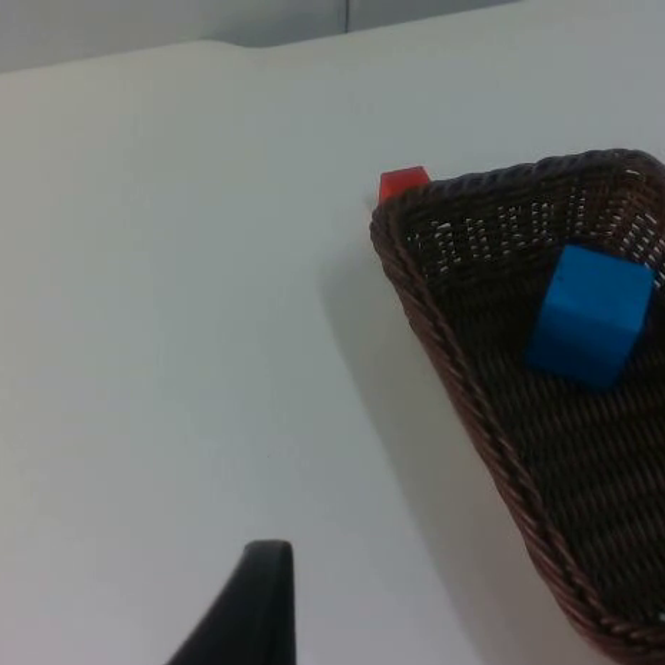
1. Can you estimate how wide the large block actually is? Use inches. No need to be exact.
2 in
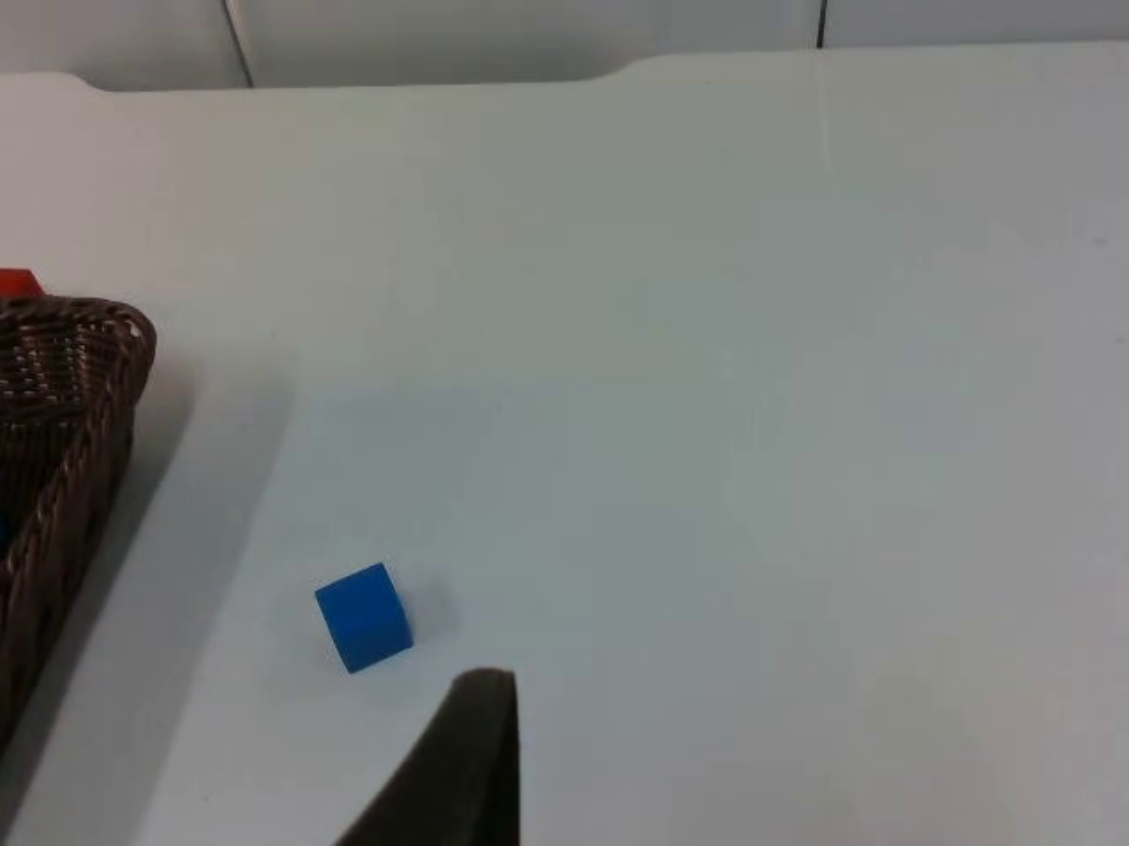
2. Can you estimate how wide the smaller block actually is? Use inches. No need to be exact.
1 in
